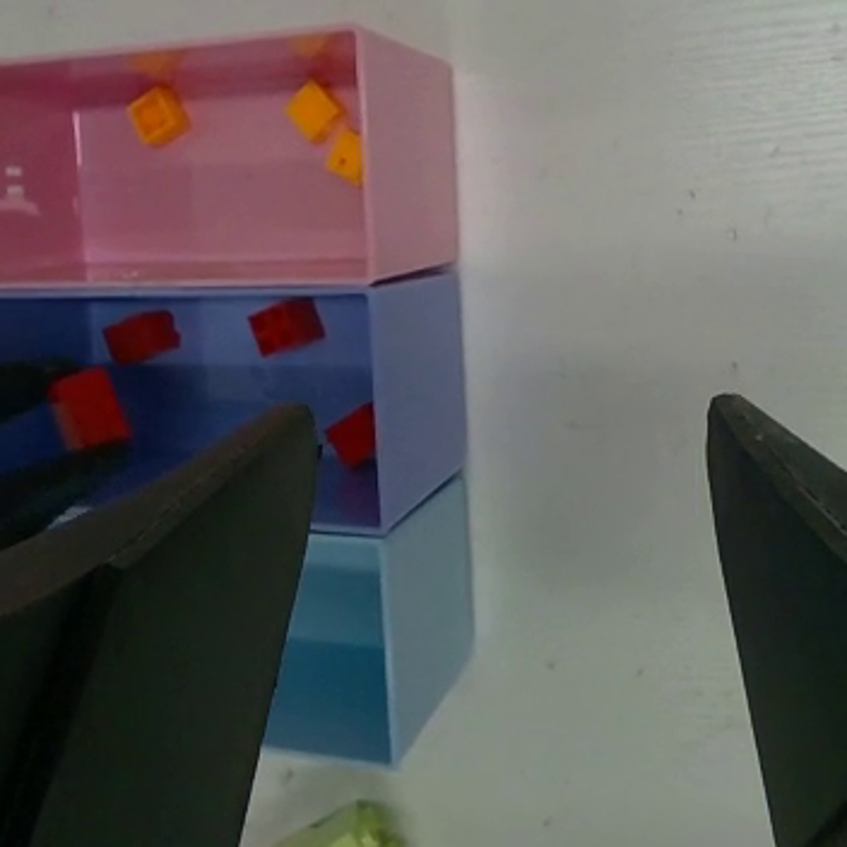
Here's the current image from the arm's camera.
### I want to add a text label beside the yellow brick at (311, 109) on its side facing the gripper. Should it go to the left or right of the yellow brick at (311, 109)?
right

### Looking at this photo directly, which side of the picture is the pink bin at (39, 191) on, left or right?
left

